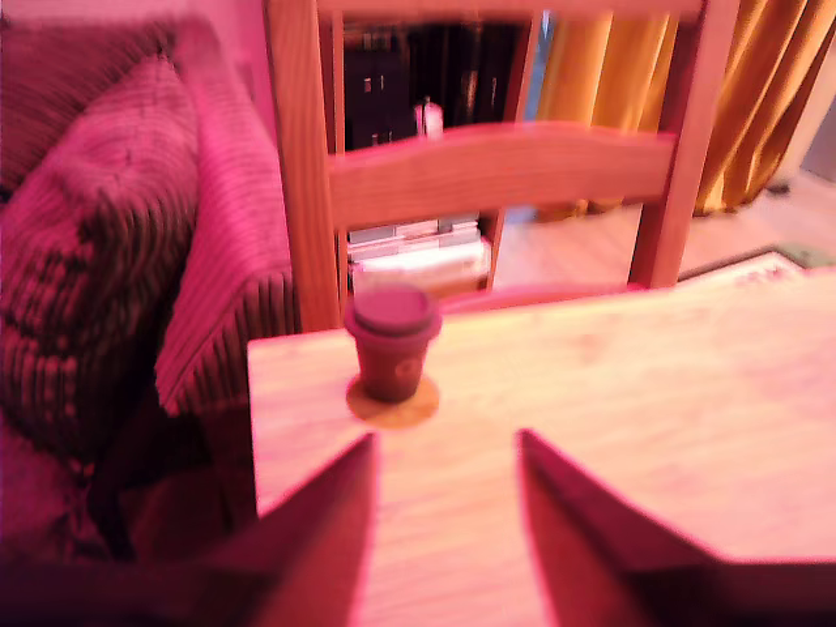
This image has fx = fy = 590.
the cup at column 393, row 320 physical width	32 mm
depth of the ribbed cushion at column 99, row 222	516 mm
